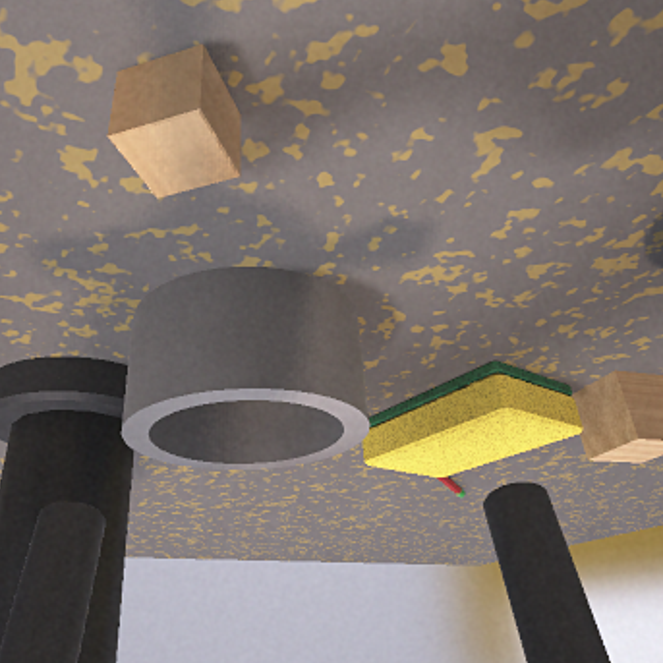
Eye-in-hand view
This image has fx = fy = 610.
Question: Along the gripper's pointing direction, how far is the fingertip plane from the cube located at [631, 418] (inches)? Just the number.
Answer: 4.7

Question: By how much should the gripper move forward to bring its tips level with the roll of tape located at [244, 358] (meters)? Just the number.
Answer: 0.076

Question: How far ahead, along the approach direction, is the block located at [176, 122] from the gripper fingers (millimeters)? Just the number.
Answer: 64

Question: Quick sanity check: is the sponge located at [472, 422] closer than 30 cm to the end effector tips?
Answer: Yes.

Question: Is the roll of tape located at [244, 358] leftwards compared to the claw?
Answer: Yes.

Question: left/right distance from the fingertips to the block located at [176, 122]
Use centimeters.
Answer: left: 2.4

